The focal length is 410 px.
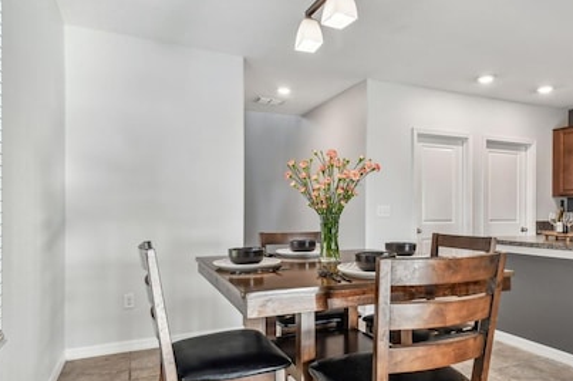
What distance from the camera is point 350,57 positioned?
11.9 ft

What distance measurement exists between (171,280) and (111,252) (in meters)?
0.49

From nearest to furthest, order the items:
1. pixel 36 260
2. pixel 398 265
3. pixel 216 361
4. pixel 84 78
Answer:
1. pixel 398 265
2. pixel 216 361
3. pixel 36 260
4. pixel 84 78

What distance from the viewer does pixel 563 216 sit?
10.8 feet

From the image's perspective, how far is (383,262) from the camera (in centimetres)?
103

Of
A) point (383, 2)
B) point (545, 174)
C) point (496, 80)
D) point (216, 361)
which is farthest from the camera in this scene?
point (545, 174)

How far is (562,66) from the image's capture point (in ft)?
11.8

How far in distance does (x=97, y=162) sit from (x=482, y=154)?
13.0 ft

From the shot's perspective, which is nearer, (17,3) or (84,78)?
(17,3)

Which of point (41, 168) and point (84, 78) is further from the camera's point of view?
point (84, 78)

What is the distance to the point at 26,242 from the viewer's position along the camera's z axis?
2.04m

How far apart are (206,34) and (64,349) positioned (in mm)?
2539

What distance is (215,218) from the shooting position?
3490 mm

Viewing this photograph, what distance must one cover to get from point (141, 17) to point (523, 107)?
14.2ft

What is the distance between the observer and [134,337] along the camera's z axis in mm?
3248

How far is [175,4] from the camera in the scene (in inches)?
110

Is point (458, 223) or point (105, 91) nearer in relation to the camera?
point (105, 91)

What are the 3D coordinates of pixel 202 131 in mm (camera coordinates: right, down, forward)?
(-683, -484, 3514)

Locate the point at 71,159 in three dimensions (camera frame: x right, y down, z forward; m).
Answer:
(-1.56, -0.21, 3.16)

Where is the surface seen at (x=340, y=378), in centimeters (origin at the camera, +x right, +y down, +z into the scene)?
(17, 58, 122)

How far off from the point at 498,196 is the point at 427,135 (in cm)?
126

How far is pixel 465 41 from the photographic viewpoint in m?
3.19

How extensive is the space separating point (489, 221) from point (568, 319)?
200 centimetres
